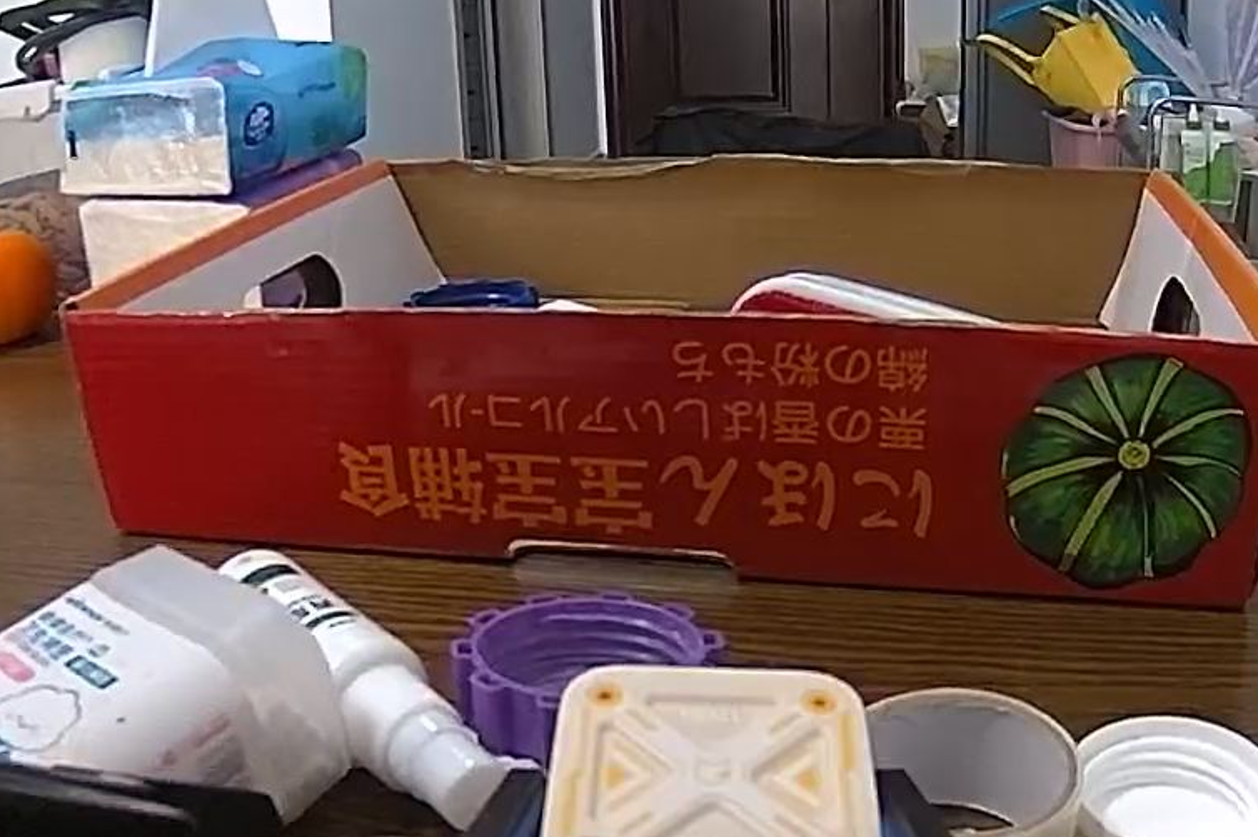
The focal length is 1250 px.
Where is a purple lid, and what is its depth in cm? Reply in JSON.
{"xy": [514, 659], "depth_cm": 23.2}
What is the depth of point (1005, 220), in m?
0.48
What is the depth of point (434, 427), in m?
0.31
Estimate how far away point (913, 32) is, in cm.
444.8
